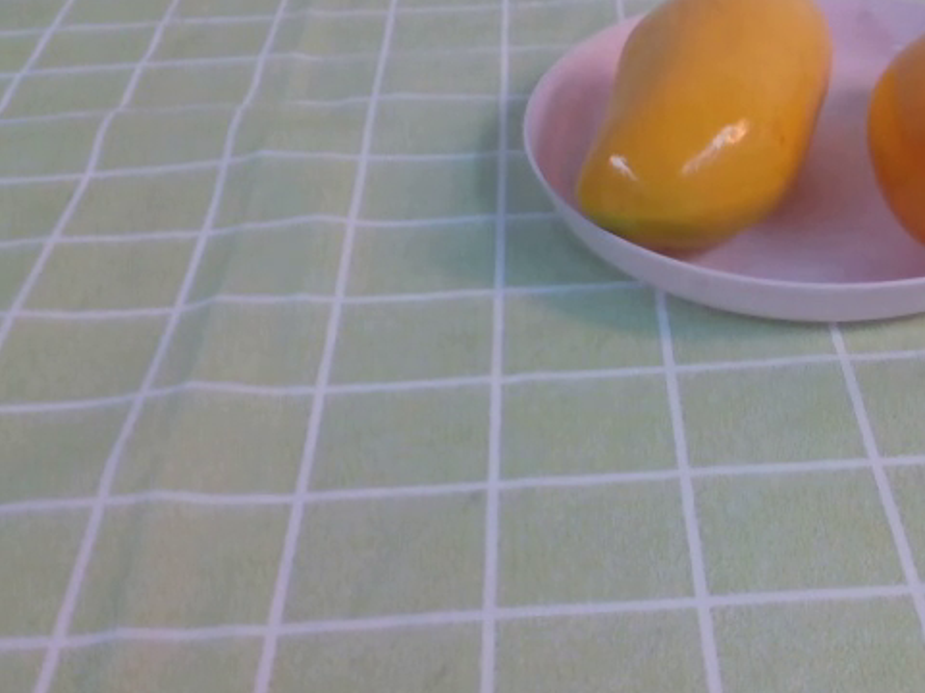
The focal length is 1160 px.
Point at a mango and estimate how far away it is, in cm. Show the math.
Position in the image: (721, 77)
Endpoints: (616, 78), (808, 145)
Size in pixels = sqrt((808 - 616)^2 + (145 - 78)^2) = 203 px
True size: about 6.2 cm
Depth = focal length * true size / size in pixels = 1160 * 6.2 / 203 = 35.4 cm
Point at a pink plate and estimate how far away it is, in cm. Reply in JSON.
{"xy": [833, 258], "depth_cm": 35.6}
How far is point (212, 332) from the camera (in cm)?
34.4
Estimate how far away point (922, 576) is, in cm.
26.8
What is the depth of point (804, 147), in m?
0.352
